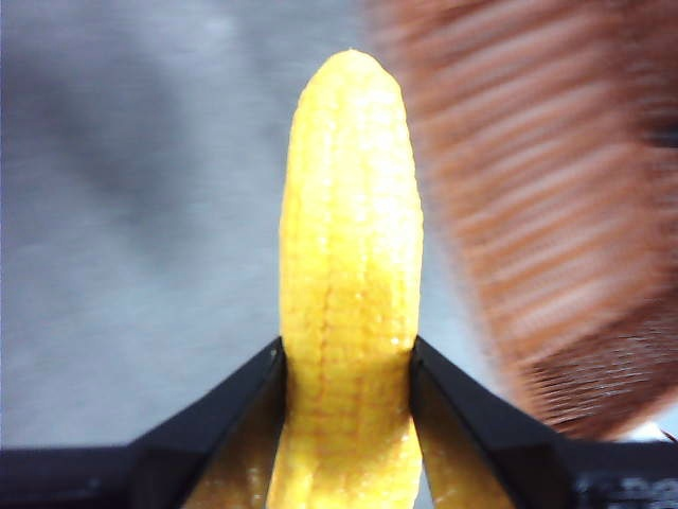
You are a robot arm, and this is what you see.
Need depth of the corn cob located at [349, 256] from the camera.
0.128 m
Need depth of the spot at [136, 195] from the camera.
0.346 m
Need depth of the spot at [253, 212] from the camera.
0.381 m
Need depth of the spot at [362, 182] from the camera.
0.130 m
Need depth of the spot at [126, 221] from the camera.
0.340 m
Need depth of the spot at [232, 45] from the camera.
0.384 m
